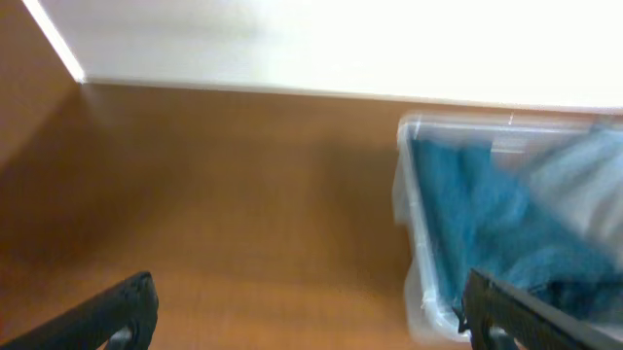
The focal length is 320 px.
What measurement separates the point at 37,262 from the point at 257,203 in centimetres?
31.5

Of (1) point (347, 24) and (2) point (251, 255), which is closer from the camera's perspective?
(2) point (251, 255)

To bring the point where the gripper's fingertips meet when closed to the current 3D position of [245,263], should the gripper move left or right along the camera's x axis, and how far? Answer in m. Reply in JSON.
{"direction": "left", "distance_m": 0.093}

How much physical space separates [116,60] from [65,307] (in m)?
0.50

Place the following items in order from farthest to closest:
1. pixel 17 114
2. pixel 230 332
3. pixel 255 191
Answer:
1. pixel 17 114
2. pixel 255 191
3. pixel 230 332

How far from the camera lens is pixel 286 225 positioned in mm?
486

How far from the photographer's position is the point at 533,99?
662 mm

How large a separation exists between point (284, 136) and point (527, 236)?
16.26 inches

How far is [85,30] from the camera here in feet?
2.03

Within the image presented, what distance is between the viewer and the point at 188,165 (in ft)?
1.82

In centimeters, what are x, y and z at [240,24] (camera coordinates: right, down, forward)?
(-13.4, -28.3, 58.8)

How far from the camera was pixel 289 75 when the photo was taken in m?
0.66

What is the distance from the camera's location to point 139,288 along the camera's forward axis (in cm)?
8.7

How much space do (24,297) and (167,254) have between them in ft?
0.59

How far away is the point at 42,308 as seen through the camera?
402 millimetres

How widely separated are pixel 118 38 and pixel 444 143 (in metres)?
0.64

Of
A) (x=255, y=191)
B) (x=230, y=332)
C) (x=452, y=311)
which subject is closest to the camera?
(x=452, y=311)

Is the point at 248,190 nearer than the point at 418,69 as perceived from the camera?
Yes

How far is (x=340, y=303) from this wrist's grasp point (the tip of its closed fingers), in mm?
349

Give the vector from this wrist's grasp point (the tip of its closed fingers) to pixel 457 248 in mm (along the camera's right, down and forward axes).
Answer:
(146, 39, 220)

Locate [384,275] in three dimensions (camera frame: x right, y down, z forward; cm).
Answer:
(10.0, 13.9, 44.0)

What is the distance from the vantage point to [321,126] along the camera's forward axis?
2.042ft

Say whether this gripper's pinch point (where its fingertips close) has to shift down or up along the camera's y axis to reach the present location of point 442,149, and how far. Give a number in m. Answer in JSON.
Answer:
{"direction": "up", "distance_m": 0.068}

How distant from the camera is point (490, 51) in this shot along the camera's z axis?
1.931 feet

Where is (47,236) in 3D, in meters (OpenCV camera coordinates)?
(-0.393, 0.090, 0.463)

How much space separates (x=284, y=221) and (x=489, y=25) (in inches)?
19.45

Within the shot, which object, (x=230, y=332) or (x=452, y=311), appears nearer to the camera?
(x=452, y=311)
